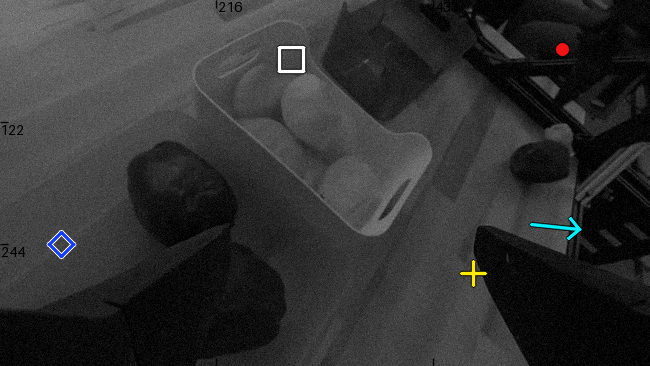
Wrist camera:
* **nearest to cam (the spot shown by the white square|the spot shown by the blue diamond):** spot shown by the blue diamond
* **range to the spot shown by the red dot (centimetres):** 136.4
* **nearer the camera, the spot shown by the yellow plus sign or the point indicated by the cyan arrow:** spot shown by the yellow plus sign
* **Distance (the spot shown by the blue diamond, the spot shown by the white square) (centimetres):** 25.0
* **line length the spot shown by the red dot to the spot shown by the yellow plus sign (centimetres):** 144.9
